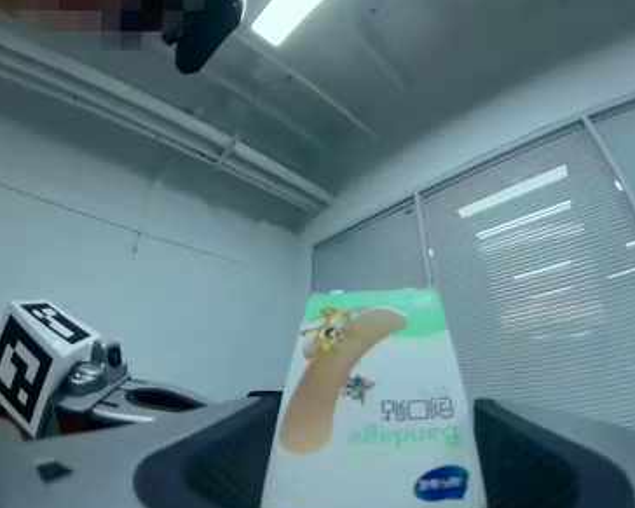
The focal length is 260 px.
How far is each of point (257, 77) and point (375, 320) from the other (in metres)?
2.564

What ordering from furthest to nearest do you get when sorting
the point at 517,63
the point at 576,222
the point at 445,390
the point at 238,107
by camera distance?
the point at 238,107 > the point at 517,63 > the point at 576,222 > the point at 445,390

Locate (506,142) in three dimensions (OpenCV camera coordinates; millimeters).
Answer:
(1041, -659, 1197)

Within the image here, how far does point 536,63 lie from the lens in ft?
3.661

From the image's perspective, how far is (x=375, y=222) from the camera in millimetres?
1848

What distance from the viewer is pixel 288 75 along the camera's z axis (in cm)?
212.5

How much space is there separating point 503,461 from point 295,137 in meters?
2.854

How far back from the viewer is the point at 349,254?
1.964 meters

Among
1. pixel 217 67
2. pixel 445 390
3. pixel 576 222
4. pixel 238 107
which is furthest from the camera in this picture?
pixel 238 107

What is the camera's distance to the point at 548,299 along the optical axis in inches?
34.07

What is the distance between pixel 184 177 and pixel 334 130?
1.460 meters

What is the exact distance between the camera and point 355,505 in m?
0.060

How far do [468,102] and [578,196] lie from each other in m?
1.010

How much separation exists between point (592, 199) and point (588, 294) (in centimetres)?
44.3

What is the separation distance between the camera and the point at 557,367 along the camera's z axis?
751mm

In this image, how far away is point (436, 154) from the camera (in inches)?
61.88

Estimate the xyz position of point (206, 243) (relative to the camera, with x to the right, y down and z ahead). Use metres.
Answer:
(-0.859, -0.085, 2.024)

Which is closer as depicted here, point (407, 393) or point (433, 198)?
point (407, 393)

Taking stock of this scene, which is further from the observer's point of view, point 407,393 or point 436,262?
point 436,262

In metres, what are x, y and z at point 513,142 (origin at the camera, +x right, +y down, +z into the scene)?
(1.047, -0.641, 1.145)

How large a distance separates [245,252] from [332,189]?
944mm

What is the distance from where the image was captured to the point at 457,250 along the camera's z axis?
4.255 feet
